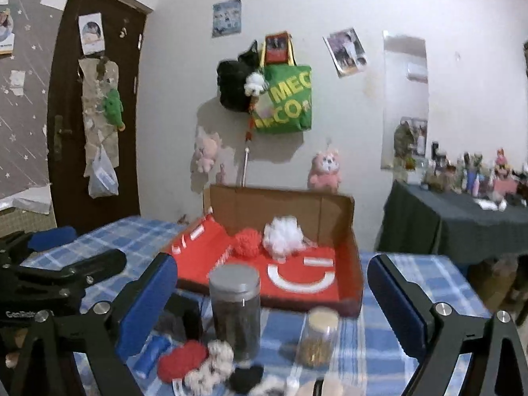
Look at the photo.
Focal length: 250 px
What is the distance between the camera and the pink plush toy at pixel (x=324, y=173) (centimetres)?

Approx. 137.9 centimetres

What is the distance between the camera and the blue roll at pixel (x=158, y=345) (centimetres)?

Approx. 24.9 centimetres

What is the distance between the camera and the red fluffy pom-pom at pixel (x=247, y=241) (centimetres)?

Approx. 52.2 centimetres

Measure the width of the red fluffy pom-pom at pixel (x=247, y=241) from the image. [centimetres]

Approx. 6.0 centimetres

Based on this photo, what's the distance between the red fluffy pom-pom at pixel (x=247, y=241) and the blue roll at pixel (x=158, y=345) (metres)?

Approx. 0.304 metres

